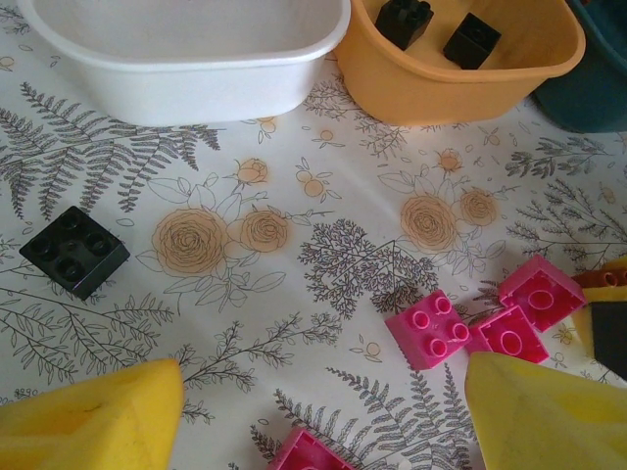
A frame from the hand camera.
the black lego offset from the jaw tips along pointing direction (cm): 8.6
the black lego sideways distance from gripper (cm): 11.6 to the left
